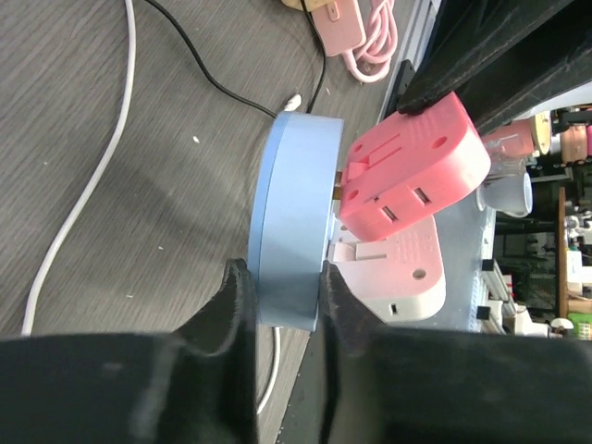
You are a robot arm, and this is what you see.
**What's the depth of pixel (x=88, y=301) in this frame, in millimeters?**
197 millimetres

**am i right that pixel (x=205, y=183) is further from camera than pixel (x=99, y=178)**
yes

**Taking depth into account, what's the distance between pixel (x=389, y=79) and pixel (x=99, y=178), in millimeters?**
427 millimetres

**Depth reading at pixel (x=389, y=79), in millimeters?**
508 millimetres

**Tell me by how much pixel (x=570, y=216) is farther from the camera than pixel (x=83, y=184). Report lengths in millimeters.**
2717 millimetres

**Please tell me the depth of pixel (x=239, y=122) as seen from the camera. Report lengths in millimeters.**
288 millimetres

